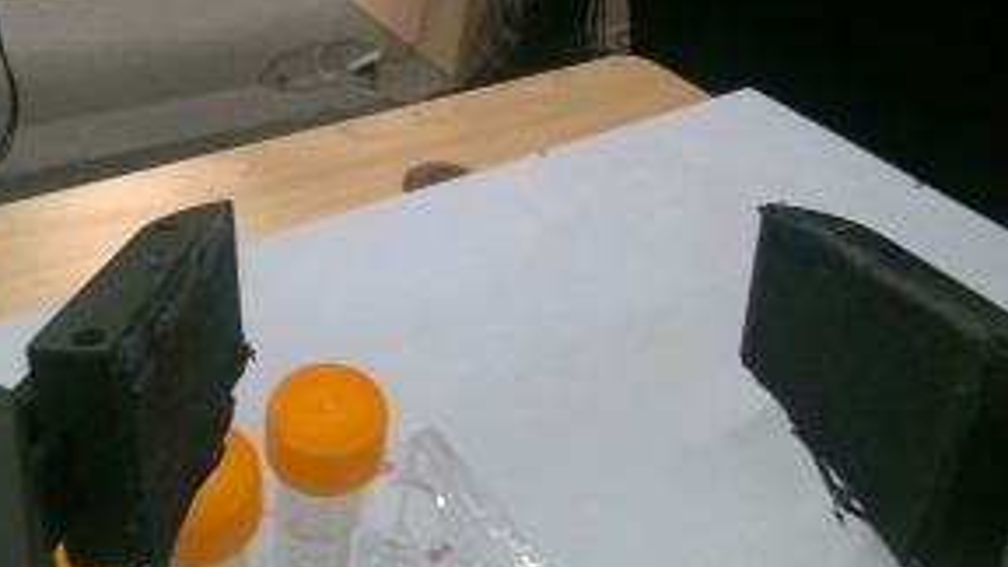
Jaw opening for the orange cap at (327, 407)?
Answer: 0.8 inches
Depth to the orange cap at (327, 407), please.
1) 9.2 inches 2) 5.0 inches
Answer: 2
